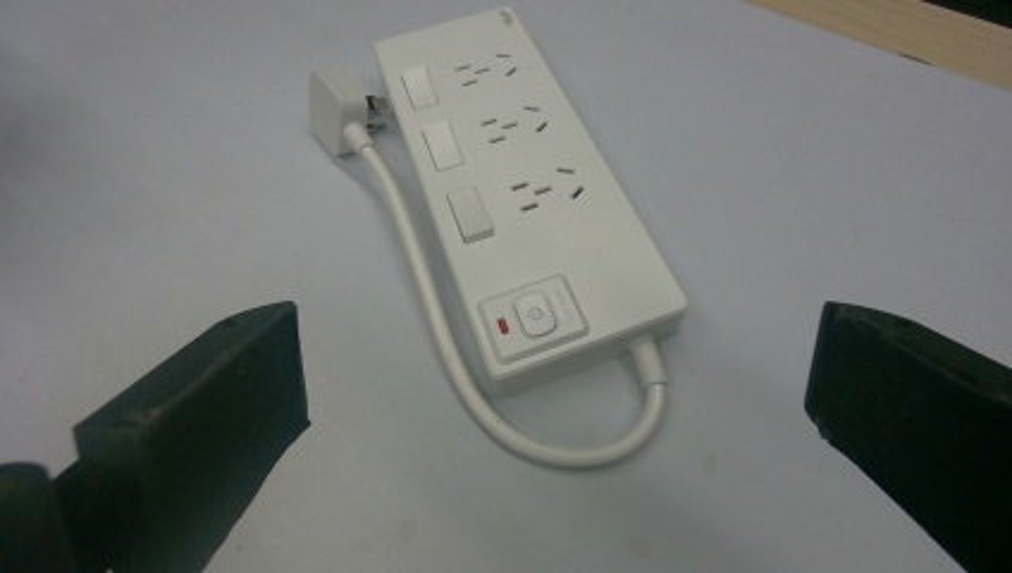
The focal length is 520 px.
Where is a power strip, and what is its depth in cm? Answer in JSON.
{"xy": [566, 287], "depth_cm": 21.4}
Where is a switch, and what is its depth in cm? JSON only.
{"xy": [476, 228], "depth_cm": 22.9}
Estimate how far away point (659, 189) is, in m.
0.266
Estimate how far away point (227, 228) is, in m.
0.270
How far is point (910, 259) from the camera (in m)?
0.240
